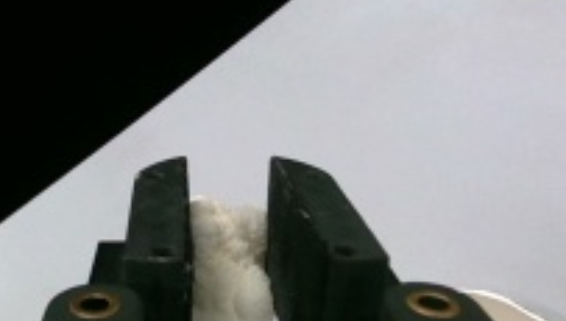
### checking depth order, pixel x=221, y=157 or pixel x=216, y=294 nearer the camera?
pixel x=216, y=294

### checking depth order, pixel x=536, y=60 or pixel x=90, y=191 nearer the camera?
pixel x=536, y=60

### checking depth order, pixel x=149, y=118 or pixel x=322, y=110 nearer the camera?
pixel x=322, y=110

### So how far is pixel x=149, y=118 from pixel x=90, y=191? Roughly is fine. Don't use digits.
nine centimetres

### Checking: how far is pixel x=238, y=188 from my camera right now? Roughly is fine. Don't use digits.
thirty-nine centimetres

